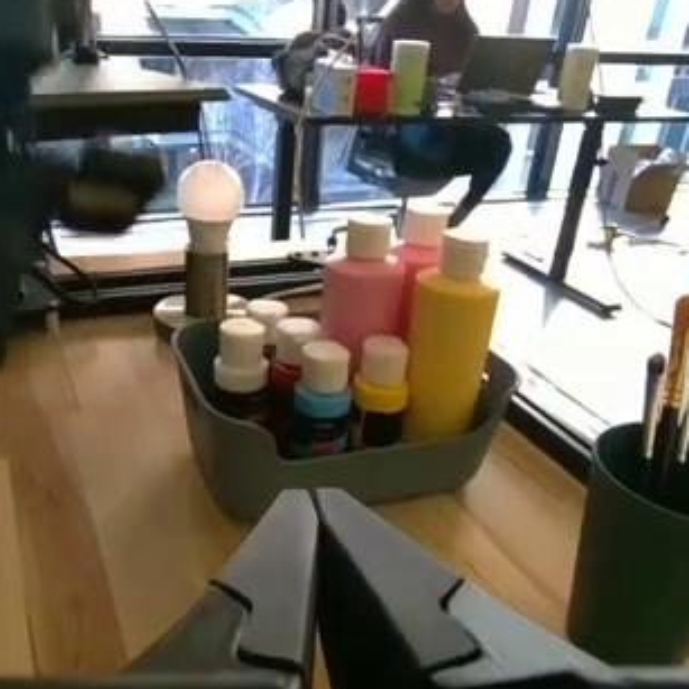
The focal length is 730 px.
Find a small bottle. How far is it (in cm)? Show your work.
Pixel: (382, 389)
Endpoints: (377, 444), (383, 336)
Size in pixels = √((383 − 377)² + (444 − 336)²) = 108 px
Actual size ≈ 6.7 cm
Distance from the camera = focal length × actual size ÷ size in pixels = 730 × 6.7 ÷ 108 = 45.3 cm
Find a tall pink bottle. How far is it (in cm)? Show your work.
Pixel: (362, 297)
Endpoints: (362, 214), (362, 353)
Size in pixels = 353 − 214 = 139 px
Actual size ≈ 8.4 cm
Distance from the camera = focal length × actual size ÷ size in pixels = 730 × 8.4 ÷ 139 = 44.1 cm
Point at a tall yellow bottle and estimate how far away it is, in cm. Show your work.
Pixel: (456, 301)
Endpoints: (436, 438), (466, 231)
Size in pixels = √((466 − 436)² + (438 − 231)²) = 209 px
Actual size ≈ 12.7 cm
Distance from the camera = focal length × actual size ÷ size in pixels = 730 × 12.7 ÷ 209 = 44.4 cm
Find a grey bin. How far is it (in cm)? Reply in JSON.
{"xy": [411, 470], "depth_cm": 44.4}
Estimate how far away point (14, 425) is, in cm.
52.7
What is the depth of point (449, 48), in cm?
264.4
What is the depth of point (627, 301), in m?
3.146
